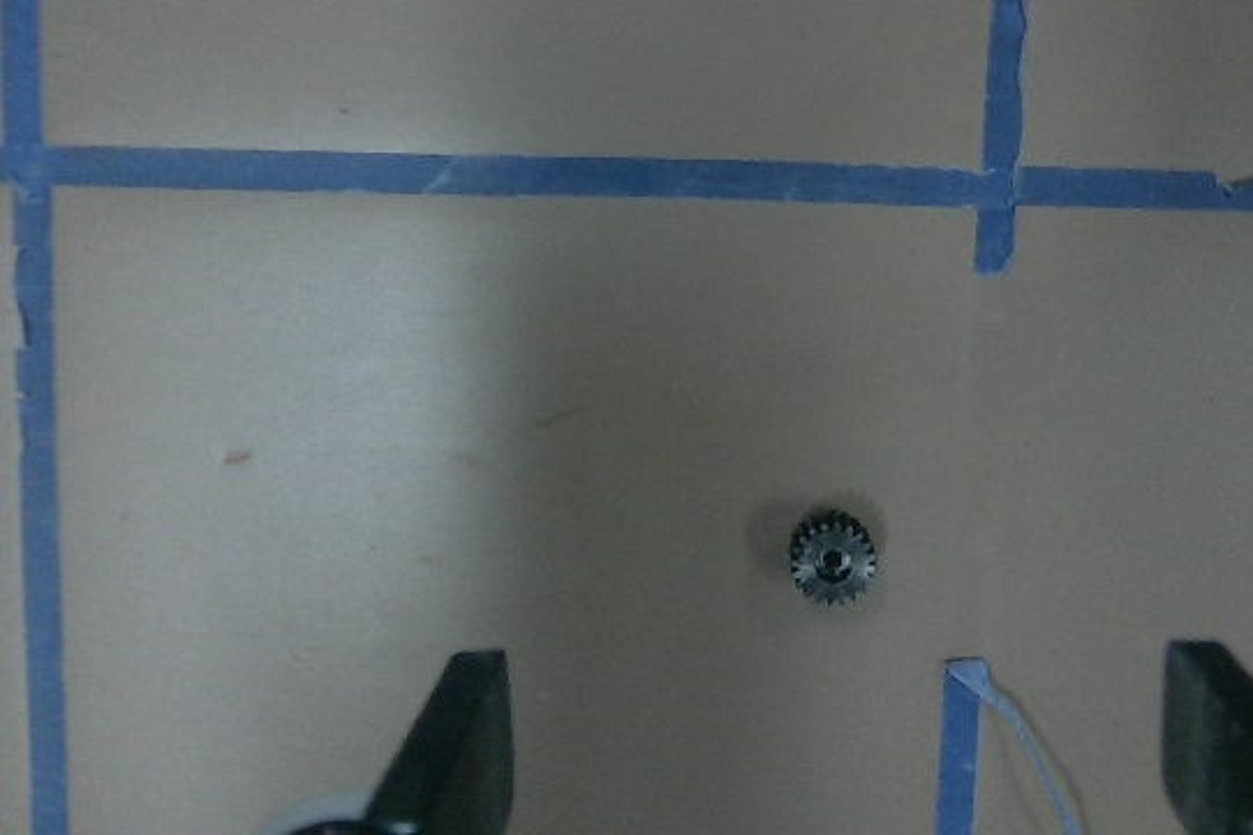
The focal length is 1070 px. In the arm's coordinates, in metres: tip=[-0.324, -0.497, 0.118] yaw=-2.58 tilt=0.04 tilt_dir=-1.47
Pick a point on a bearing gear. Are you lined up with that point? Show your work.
Bearing gear: pixel (835, 558)
Where the gripper would land: (789, 473)
Gap right in the picture: about 0.011 m
Gap up in the picture: about -0.021 m
Picture right, in the arm's axes = (cos(yaw), sin(yaw)) = (cos(-2.58), sin(-2.58)) = (-0.846, -0.533)
Picture up, in the arm's axes = (-sin(yaw), cos(yaw)) = (0.533, -0.846)
Move = gap right * picture right + gap up * picture up = 0.011 * (-0.846, -0.533) + (-0.021) * (0.533, -0.846) = (-0.020, 0.012) m
Goal = tip + move = (-0.324, -0.497) + (-0.020, 0.012) = (-0.344, -0.485) m
Length of the move = sqrt((-0.020)^2 + 0.012^2) = 0.023 m
Lined up (within 0.02 m)? 0.023 >= 0.02, so no
